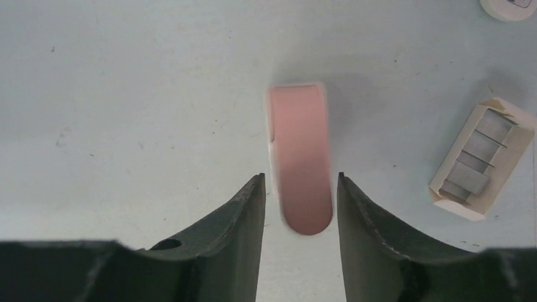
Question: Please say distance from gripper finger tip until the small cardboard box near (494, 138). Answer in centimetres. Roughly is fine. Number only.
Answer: 11

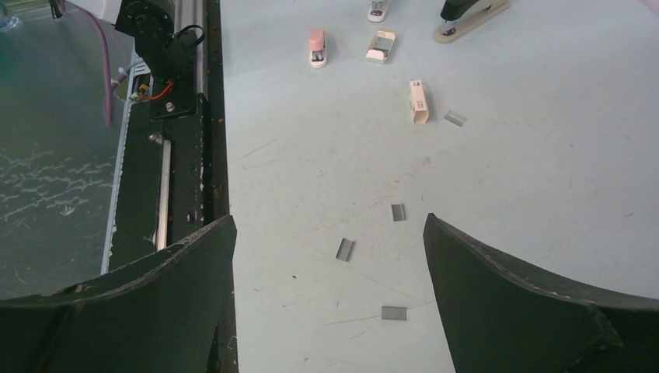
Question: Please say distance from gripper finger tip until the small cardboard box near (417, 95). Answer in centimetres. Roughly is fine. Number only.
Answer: 36

